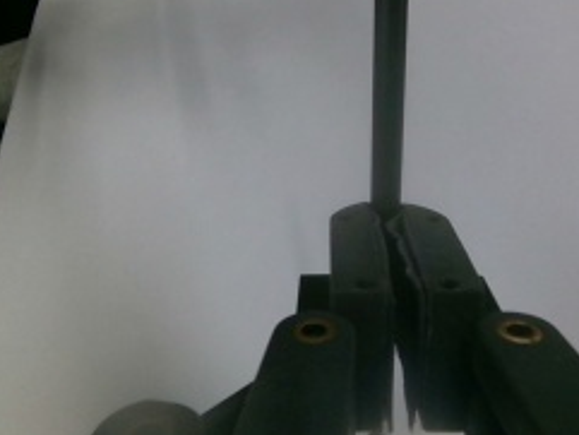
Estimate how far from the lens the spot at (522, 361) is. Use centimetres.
6.0

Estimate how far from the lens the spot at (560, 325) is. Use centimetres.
19.4

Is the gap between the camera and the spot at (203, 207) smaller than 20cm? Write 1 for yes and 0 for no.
0

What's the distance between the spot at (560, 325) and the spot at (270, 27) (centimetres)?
25.5

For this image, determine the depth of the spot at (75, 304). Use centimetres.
25.3

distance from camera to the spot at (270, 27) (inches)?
13.6

